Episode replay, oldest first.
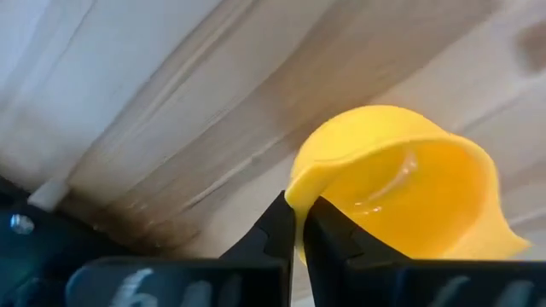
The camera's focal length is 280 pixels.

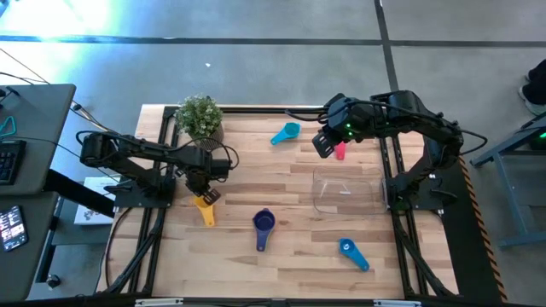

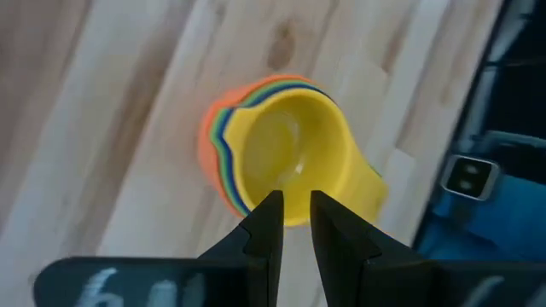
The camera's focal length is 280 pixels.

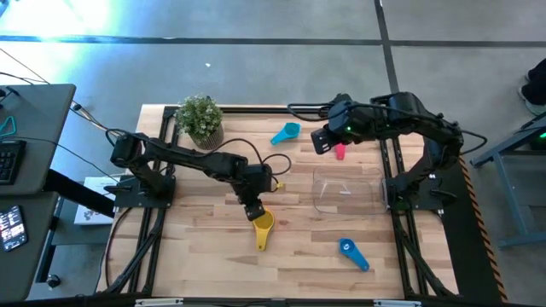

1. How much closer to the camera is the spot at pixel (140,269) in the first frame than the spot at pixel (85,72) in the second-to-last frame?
109 millimetres
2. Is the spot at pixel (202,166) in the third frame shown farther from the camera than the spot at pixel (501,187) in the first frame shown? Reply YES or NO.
YES
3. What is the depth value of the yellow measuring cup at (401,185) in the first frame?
roughly 127 millimetres
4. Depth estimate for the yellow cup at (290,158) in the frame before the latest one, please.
roughly 182 millimetres
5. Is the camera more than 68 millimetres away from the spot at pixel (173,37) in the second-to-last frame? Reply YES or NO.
YES
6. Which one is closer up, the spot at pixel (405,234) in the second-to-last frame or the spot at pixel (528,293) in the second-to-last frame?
the spot at pixel (528,293) in the second-to-last frame
